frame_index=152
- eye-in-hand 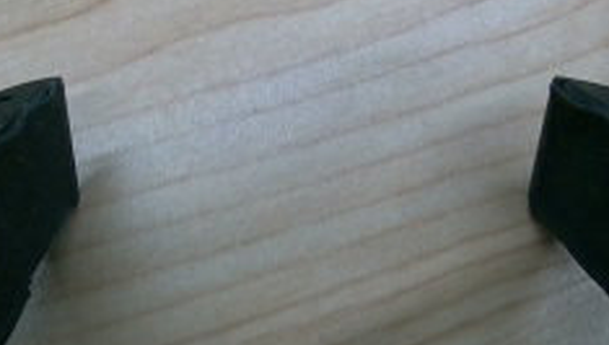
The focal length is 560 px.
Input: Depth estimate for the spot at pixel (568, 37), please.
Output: Relative to the camera, the spot at pixel (568, 37) sits at a depth of 11.8 centimeters.
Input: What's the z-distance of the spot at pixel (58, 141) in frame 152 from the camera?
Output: The camera sees the spot at pixel (58, 141) in frame 152 at a depth of 8.4 centimeters.
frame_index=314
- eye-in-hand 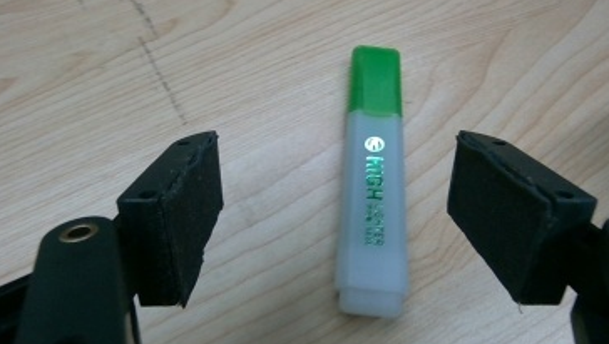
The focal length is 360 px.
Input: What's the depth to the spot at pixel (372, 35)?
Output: The depth of the spot at pixel (372, 35) is 19.5 centimeters.
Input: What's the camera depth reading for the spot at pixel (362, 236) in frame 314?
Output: The spot at pixel (362, 236) in frame 314 is at a depth of 13.2 centimeters.
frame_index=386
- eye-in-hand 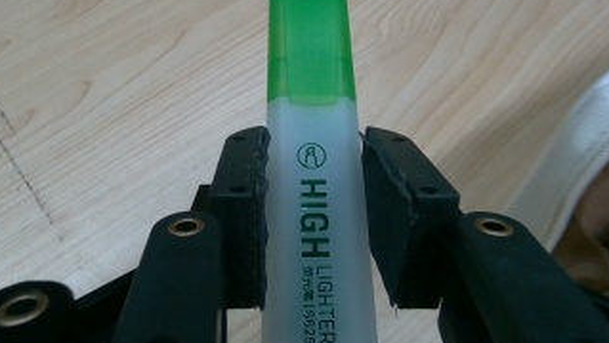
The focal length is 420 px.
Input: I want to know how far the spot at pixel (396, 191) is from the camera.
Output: In this image, the depth of the spot at pixel (396, 191) is roughly 8.0 centimeters.
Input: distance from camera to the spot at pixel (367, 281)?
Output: From where the picture was taken, the spot at pixel (367, 281) is about 8.1 centimeters away.
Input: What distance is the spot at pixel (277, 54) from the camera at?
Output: The z-distance from the camera to the spot at pixel (277, 54) is 10.1 centimeters.
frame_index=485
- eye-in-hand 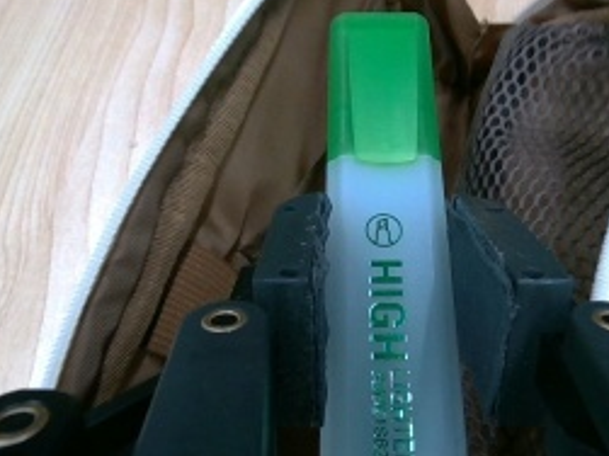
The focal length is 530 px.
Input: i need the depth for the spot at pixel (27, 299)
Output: The depth of the spot at pixel (27, 299) is 22.0 centimeters.
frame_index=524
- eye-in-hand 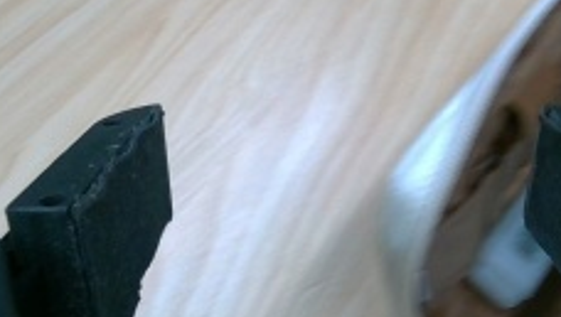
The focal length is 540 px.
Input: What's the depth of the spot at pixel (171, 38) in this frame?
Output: The scene depth at the spot at pixel (171, 38) is 31.0 centimeters.
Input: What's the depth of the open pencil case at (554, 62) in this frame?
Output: The distance between the lens and the open pencil case at (554, 62) is 16.5 centimeters.
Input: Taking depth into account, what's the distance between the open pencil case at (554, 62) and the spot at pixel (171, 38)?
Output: Taking depth into account, the open pencil case at (554, 62) and the spot at pixel (171, 38) are 21.2 centimeters apart.
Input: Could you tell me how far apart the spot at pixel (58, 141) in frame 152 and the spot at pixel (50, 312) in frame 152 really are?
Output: Between the spot at pixel (58, 141) in frame 152 and the spot at pixel (50, 312) in frame 152, the distance is 3.0 centimeters.
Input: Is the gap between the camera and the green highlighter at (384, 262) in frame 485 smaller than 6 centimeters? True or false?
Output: false
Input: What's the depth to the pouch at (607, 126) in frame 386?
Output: By my estimate, the pouch at (607, 126) in frame 386 is 12.3 centimeters from the camera.
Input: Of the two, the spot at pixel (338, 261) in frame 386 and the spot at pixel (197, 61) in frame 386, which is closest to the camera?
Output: Measured from the camera, the closer of the spot at pixel (338, 261) in frame 386 and the spot at pixel (197, 61) in frame 386 is the spot at pixel (338, 261) in frame 386.
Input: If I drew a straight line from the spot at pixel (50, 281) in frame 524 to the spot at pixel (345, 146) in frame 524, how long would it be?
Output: The vector from the spot at pixel (50, 281) in frame 524 to the spot at pixel (345, 146) in frame 524 has a length of 19.2 centimeters.
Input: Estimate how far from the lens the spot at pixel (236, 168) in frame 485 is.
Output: Measured from the camera, the spot at pixel (236, 168) in frame 485 is 12.8 centimeters away.
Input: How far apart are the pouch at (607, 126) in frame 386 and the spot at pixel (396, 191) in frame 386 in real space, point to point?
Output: distance from the pouch at (607, 126) in frame 386 to the spot at pixel (396, 191) in frame 386 is roughly 8.4 centimeters
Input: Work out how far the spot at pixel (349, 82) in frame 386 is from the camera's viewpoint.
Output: Looking through the camera, the spot at pixel (349, 82) in frame 386 is about 9.8 centimeters away.
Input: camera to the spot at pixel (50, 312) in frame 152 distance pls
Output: By my estimate, the spot at pixel (50, 312) in frame 152 is 9.4 centimeters from the camera.
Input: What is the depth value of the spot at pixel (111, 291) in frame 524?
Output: The spot at pixel (111, 291) in frame 524 lies at roughly 8.4 centimeters from the camera.
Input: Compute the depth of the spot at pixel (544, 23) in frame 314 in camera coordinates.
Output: From where the picture was taken, the spot at pixel (544, 23) in frame 314 is about 20.2 centimeters away.
